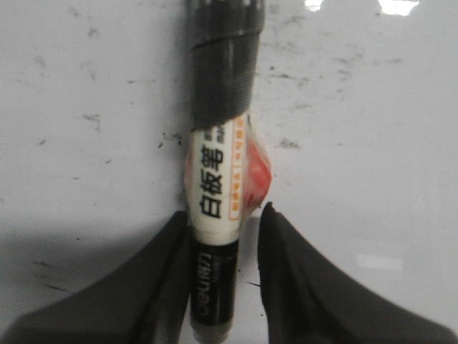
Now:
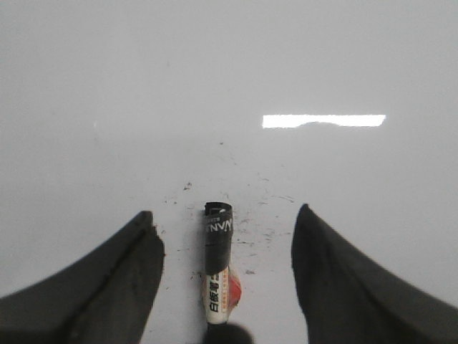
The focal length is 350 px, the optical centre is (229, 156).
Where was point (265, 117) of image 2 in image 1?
out of view
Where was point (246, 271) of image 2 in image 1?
[282, 142]
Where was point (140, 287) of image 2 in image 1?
on the gripper
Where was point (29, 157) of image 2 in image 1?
out of view
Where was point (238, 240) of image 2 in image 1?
[272, 69]
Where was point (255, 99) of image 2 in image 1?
out of view
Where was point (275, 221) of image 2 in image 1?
[371, 26]
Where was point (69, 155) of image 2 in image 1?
out of view
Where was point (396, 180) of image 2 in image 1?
out of view
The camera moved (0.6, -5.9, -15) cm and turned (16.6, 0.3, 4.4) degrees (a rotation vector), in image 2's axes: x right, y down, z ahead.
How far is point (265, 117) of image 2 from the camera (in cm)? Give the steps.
In image 1: out of view, so can't triangulate
Depth: about 25.9 cm
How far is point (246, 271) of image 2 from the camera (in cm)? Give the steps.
In image 1: (282, 142)
Lens distortion: small
With the camera's turn undone = (282, 142) rotated by (-16.6, -0.3, -4.4) degrees = (284, 241)
Disparity in x = 284 - 246 = 38 px
Pixels from centre = 284 - 229 = 55 px
Depth = (focal length * move right - pixels from centre * move ahead) / disparity = (350 * 0.6 - 55 * (-15)) / 38 = (210 - (-825)) / 38 = 1035 / 38 = 27.2 cm
